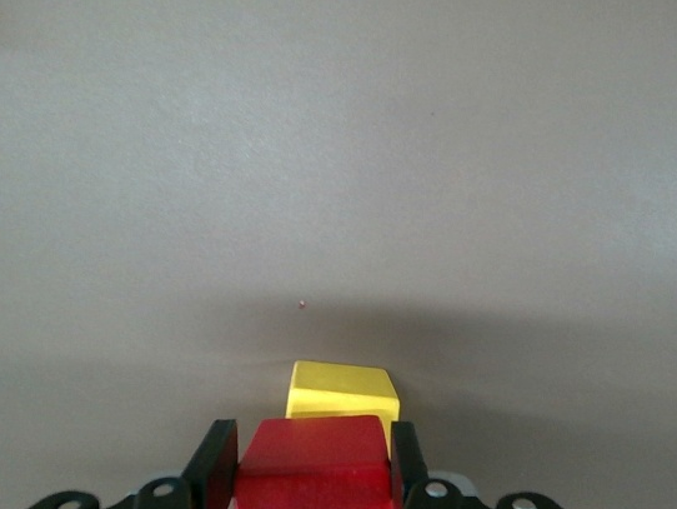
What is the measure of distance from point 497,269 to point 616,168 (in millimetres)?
85

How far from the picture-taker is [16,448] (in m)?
0.254

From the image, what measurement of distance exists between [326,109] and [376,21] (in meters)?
0.051

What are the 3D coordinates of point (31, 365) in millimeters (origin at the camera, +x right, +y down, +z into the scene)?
(-161, 58, 252)

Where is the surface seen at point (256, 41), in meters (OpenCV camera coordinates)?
(-0.042, -0.108, 0.248)

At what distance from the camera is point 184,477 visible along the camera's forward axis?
120 millimetres

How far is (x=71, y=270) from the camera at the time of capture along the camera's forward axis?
25.1 centimetres

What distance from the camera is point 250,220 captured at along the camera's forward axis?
25.4cm

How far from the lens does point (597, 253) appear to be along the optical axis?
0.264 meters

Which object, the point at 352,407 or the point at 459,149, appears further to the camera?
the point at 459,149

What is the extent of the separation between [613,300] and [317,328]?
0.165 m

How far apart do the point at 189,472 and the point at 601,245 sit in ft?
0.782

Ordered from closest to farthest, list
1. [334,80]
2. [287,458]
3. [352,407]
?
[287,458] → [352,407] → [334,80]

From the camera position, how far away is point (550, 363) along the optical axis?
0.267m

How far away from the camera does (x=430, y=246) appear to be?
25.9cm

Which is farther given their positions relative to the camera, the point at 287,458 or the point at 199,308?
the point at 199,308

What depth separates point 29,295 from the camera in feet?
0.821

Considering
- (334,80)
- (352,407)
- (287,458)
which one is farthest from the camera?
(334,80)

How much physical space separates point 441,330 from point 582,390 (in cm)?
8.9

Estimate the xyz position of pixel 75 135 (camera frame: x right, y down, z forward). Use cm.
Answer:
(-13.4, -6.0, 24.7)

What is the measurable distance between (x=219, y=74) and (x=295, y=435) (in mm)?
180

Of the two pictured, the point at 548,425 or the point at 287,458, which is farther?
the point at 548,425

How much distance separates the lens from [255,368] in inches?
10.19
